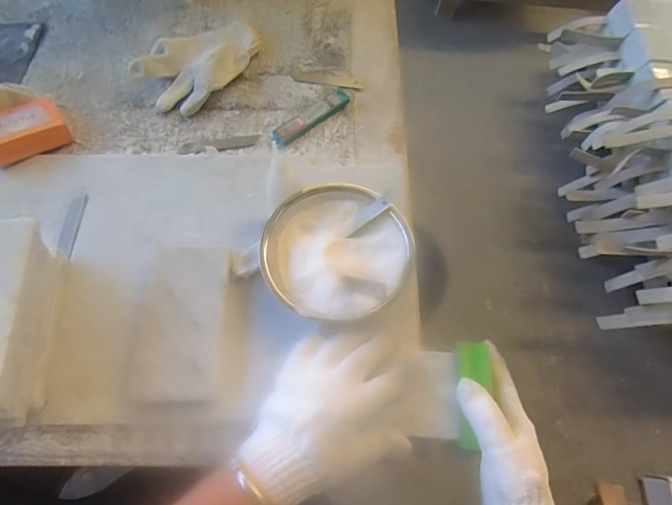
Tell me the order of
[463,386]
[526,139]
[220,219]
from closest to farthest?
[463,386]
[220,219]
[526,139]

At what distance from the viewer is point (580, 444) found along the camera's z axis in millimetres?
1017

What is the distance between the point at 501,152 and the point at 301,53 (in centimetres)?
116.7

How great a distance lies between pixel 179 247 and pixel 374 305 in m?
0.212

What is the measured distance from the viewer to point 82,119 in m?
0.533

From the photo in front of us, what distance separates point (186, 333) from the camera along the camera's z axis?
1.248 feet

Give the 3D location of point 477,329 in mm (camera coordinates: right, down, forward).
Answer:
(425, 231, 1200)

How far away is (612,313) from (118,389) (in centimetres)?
135.7

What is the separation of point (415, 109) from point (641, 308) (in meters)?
1.044

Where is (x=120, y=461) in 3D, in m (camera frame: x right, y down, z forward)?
(-0.199, 0.193, 0.369)

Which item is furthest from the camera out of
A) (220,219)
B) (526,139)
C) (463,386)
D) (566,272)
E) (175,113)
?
(526,139)

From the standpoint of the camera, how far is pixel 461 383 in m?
0.360

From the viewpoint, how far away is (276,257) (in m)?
0.405

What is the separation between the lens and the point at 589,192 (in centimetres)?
126.7

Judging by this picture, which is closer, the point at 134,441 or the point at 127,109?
the point at 134,441

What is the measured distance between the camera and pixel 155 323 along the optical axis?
37.8cm

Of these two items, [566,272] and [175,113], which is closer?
[175,113]

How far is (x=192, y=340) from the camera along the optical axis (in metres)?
0.381

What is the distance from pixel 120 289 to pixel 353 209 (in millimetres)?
249

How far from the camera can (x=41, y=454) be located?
36.2 cm

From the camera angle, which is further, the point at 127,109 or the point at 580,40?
the point at 580,40

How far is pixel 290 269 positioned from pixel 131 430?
207 mm

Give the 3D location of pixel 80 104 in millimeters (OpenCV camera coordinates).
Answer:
(-347, -200, 541)
